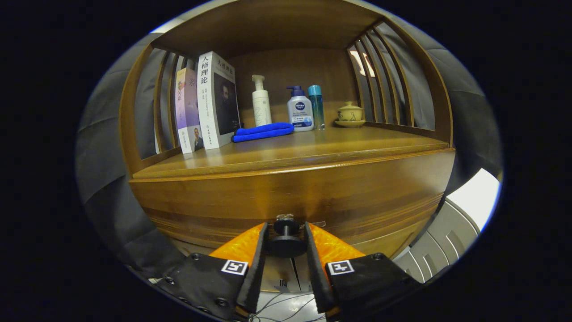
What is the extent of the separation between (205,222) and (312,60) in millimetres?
589

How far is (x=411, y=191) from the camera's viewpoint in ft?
0.448

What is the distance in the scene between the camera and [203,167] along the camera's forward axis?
139 mm

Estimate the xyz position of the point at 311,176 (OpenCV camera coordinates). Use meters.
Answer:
(0.019, 0.010, 0.127)

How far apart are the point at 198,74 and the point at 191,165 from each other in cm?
24.7

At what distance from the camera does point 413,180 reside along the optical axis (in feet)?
0.431

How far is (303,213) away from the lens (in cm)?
14.1

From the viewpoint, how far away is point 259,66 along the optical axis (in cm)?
38.5

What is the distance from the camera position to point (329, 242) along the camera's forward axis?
9.7cm

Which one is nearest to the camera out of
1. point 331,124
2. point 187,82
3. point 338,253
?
point 338,253

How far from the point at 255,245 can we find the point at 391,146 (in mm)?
173

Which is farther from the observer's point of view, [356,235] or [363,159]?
[356,235]

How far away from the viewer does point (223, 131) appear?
0.285 meters

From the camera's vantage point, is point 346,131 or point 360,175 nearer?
point 360,175

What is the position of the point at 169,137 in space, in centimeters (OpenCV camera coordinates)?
(-28.9, -8.0, 25.7)

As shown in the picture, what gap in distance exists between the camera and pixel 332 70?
1.286ft

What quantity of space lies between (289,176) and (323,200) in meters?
0.043

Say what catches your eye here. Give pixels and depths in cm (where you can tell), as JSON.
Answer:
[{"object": "saucer", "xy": [350, 124], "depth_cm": 35.4}, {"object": "blue pump", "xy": [299, 112], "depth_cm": 33.6}, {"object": "drawer knob", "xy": [286, 242], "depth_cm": 10.7}, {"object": "countertop", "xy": [313, 150]}]
